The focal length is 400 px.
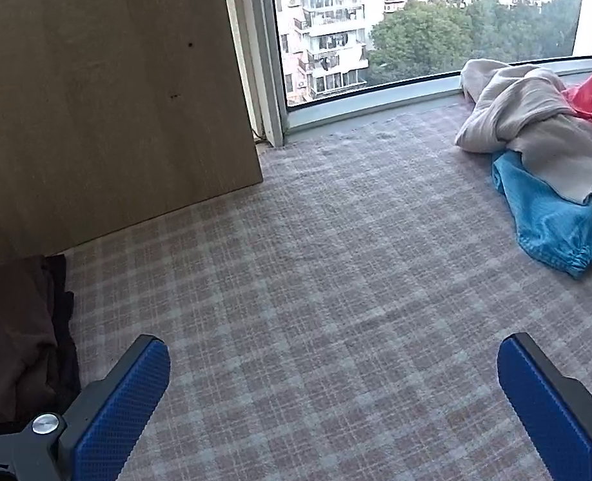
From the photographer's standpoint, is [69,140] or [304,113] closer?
[69,140]

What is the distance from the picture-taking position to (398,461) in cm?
27.5

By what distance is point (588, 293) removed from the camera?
1.122 ft

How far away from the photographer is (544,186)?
429 mm

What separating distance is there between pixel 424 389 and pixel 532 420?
0.829 ft

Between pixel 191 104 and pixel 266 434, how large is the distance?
1.205ft

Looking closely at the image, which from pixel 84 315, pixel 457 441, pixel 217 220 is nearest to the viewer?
pixel 457 441

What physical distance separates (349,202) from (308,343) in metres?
0.20

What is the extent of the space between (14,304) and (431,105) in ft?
2.25

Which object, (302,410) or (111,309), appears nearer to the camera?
(302,410)

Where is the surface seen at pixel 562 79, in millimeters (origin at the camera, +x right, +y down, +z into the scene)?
(591, -359, 694)

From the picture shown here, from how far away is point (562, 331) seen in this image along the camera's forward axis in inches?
12.67

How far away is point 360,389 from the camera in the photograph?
1.064 ft

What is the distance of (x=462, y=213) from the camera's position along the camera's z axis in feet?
1.48

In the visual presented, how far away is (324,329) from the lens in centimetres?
37.1

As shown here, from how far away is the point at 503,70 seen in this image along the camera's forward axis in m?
0.58

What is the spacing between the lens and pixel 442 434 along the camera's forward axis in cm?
28.3

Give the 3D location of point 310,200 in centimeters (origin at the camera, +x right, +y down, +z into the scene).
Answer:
(1.8, -5.1, 50.2)

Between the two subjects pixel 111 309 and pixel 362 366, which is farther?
pixel 111 309

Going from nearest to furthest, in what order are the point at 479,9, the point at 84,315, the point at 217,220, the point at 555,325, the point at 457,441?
the point at 457,441 → the point at 555,325 → the point at 84,315 → the point at 217,220 → the point at 479,9

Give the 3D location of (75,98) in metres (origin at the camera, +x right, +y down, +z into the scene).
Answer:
(-0.263, -0.161, 0.395)

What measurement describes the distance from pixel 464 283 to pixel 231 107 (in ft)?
1.10

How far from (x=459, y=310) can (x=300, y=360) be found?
6.32 inches
